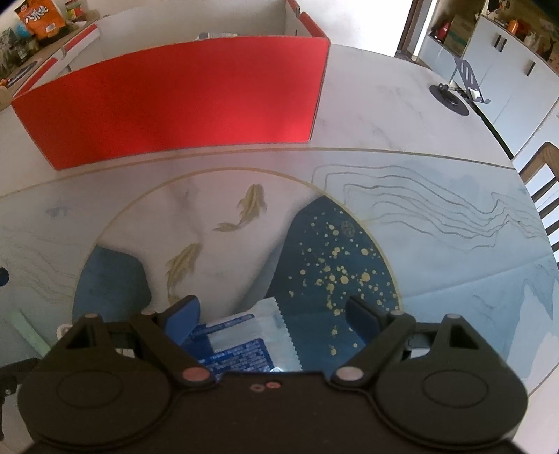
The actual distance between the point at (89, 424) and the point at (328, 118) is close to 30 cm.
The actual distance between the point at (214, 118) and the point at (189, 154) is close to 5 cm.
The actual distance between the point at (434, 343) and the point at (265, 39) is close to 18 cm.
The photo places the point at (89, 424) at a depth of 3 cm.
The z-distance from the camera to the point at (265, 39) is 13 cm.
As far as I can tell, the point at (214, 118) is 19 cm from the camera.
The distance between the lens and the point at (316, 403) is 5 cm.
